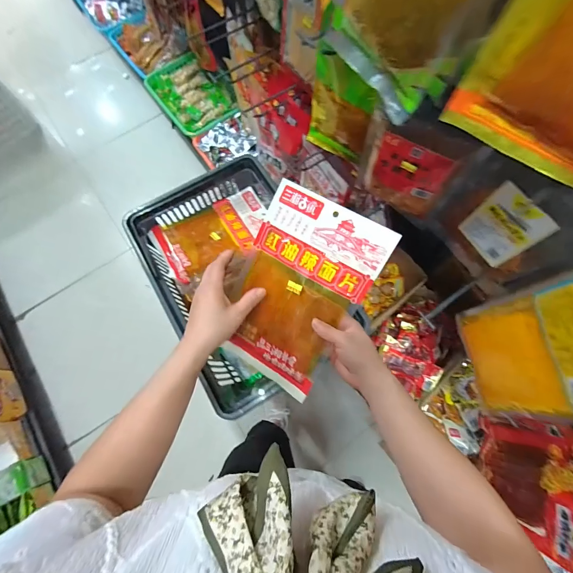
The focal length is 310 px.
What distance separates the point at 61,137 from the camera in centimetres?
154.9

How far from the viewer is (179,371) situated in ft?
1.15

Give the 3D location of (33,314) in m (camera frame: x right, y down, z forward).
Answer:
(-1.086, 0.122, 1.330)

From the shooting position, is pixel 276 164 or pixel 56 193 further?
pixel 56 193

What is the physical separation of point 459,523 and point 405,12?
19.02 inches

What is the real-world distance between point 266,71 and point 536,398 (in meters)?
0.97

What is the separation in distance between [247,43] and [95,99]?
3.821 ft

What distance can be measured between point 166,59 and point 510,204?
1525mm

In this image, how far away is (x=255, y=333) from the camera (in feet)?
1.51

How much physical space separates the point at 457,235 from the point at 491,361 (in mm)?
230

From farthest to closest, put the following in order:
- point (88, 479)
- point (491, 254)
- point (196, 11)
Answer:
point (196, 11) > point (491, 254) > point (88, 479)

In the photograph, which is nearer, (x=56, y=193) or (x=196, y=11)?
(x=196, y=11)

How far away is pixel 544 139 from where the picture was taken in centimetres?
28.5

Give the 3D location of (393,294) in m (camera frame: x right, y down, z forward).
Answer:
(0.378, 0.028, 1.090)

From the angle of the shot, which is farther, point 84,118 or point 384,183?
point 84,118

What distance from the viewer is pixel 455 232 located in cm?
57.3

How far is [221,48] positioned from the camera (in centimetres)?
112.4

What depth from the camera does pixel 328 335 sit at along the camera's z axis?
1.335 feet

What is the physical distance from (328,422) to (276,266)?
3.093 ft

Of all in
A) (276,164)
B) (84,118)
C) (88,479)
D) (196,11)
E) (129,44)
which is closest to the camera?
(88,479)

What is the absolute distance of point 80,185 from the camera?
5.157 ft

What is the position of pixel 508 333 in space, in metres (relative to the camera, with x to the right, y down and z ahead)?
(0.329, 0.070, 0.459)

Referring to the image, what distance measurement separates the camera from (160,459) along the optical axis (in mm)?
357
